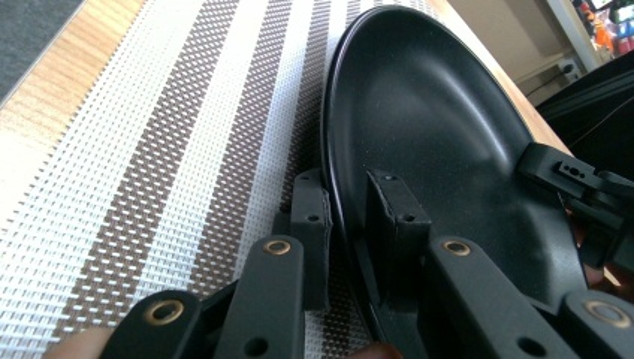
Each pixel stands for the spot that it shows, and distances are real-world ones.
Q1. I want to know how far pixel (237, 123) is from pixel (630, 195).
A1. roughly 22.7 centimeters

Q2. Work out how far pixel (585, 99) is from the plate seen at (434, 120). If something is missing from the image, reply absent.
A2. I'd say 140.3 centimeters.

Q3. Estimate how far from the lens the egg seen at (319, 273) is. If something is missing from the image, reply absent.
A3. absent

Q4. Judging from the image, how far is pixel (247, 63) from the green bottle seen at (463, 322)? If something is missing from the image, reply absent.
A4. absent

